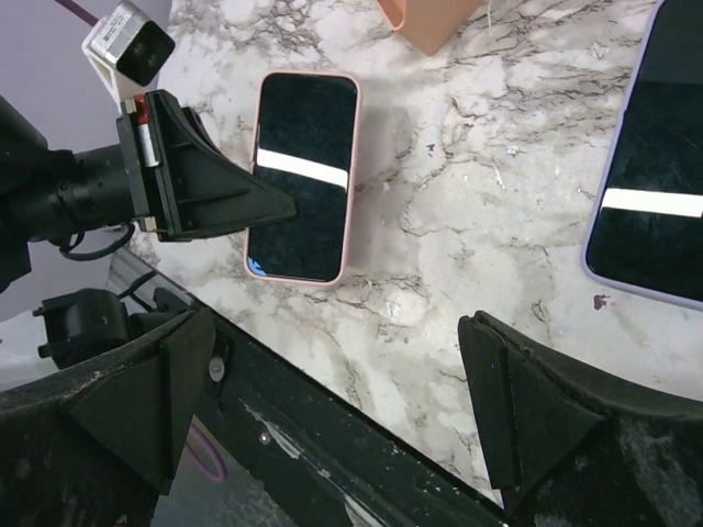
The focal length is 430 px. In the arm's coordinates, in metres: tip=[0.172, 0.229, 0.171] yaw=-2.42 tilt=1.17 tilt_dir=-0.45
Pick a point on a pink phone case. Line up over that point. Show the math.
Pink phone case: pixel (349, 202)
Where the gripper would land: (519, 323)
Offset right in the image ≈ -0.096 m
Offset up in the image ≈ 0.087 m
Image right, in the arm's axes = (cos(yaw), sin(yaw)) = (cos(-2.42), sin(-2.42)) = (-0.751, -0.661)
Image up, in the arm's axes = (-sin(yaw), cos(yaw)) = (0.661, -0.751)
Move = offset right * image right + offset up * image up = -0.096 * (-0.751, -0.661) + 0.087 * (0.661, -0.751) = (0.130, -0.002) m
Goal = tip + move = (0.172, 0.229) + (0.130, -0.002) = (0.302, 0.227) m
Length of the move = sqrt(0.130^2 + (-0.002)^2) = 0.130 m
Lined up already (within 0.02 m)? 0.130 >= 0.02, so no
